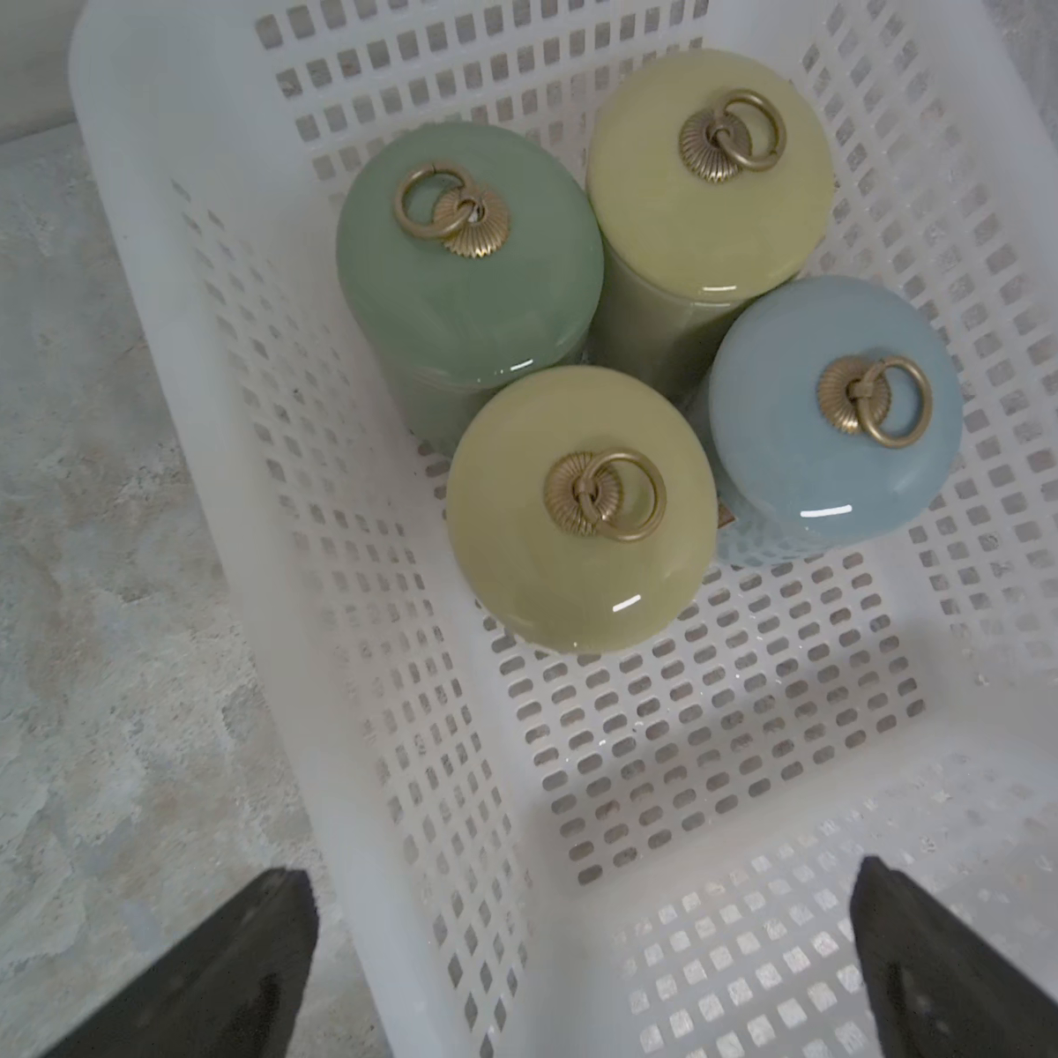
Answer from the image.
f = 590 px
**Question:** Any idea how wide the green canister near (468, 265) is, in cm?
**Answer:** 7.5 cm

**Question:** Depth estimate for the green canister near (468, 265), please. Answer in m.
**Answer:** 0.169 m

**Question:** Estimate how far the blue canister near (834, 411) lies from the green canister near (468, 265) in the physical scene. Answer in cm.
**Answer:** 11.3 cm

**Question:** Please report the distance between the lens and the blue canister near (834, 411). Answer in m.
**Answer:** 0.172 m

